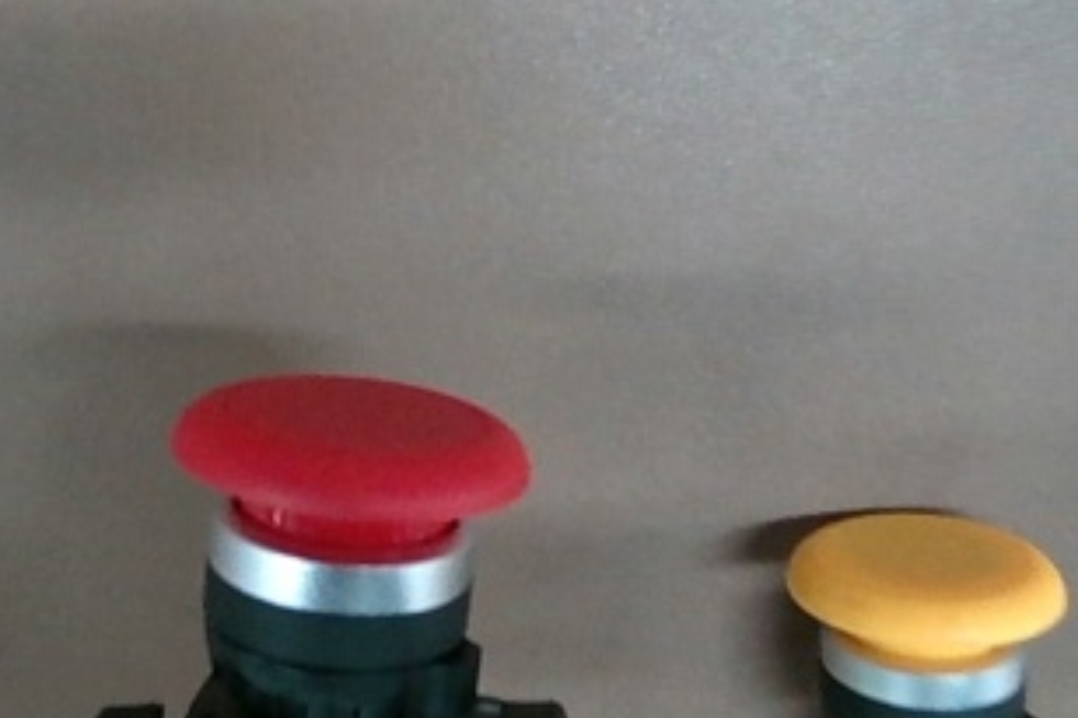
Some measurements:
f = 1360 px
Suppose the yellow-capped button at [936, 593] stays put and the red button at [334, 467] gets nudged away from it. Seen from the camera, does the red button at [334, 467] slide left or right?
Answer:
left
If you scatter-plot the objects' pixel coordinates on matplotlib's default y-up axes without inverting them, which of the yellow-capped button at [936, 593] or the red button at [334, 467] is plotted higher?
Answer:
the yellow-capped button
Which has less clearance from the photo's top edge, the yellow-capped button at [936, 593] or the red button at [334, 467]?
Answer:
the red button
If a line-scan sensor read this frame column by column starting from the left edge, which would it capture first, the red button at [334, 467] or the yellow-capped button at [936, 593]?
Answer:
the red button
